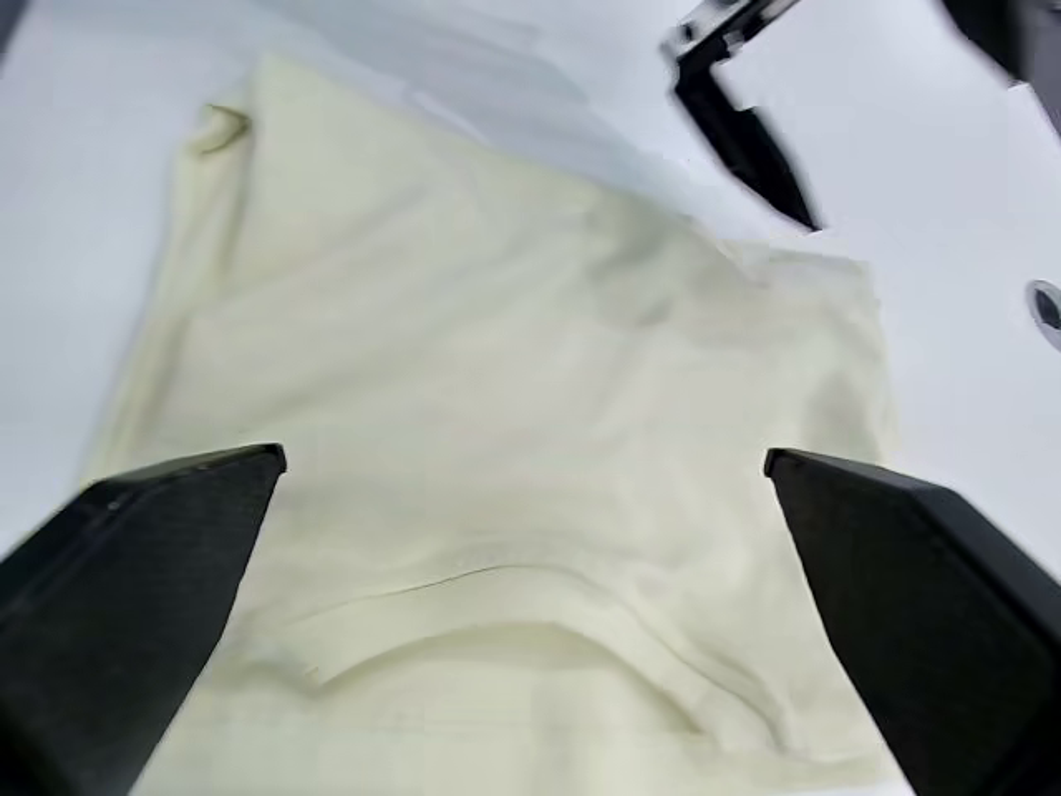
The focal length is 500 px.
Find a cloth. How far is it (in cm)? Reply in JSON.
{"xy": [524, 581], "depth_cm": 16.6}
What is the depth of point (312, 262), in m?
0.18
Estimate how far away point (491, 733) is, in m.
0.15
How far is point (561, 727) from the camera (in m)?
0.16
